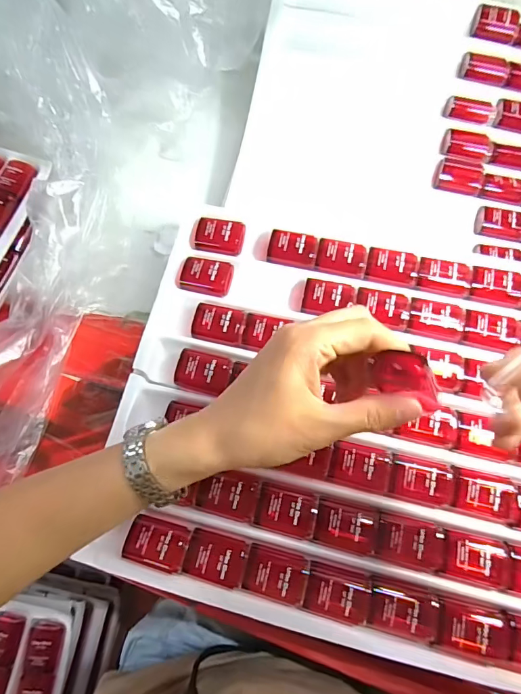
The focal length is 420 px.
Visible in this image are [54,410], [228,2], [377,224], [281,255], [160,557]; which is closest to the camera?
[160,557]

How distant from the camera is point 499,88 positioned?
0.437 m

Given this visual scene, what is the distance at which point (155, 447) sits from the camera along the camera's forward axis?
0.222 meters

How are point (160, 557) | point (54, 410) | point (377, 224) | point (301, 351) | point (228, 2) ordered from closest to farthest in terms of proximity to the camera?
point (301, 351), point (160, 557), point (54, 410), point (377, 224), point (228, 2)

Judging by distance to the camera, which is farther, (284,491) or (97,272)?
(97,272)

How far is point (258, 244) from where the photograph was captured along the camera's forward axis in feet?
1.257

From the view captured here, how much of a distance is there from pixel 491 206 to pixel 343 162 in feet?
0.530

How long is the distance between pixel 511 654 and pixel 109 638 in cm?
47.6

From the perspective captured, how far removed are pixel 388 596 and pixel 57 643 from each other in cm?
38.3

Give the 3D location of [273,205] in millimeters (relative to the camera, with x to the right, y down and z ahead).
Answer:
(14, -152, 452)

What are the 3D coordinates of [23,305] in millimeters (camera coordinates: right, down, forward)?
(-225, -39, 396)

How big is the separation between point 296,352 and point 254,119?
350 millimetres

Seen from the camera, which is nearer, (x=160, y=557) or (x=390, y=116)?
(x=160, y=557)

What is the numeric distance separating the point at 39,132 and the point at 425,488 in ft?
1.555

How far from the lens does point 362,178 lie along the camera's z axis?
0.465 metres

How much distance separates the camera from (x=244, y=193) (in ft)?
1.462

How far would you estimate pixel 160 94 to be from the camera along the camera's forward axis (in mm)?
447

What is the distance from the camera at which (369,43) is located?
18.25 inches

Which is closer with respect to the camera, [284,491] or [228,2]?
[284,491]

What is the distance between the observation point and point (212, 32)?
512 mm

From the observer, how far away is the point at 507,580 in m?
0.275

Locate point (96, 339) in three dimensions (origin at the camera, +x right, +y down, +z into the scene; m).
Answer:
(-0.171, -0.008, 0.436)

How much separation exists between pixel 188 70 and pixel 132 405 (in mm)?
345
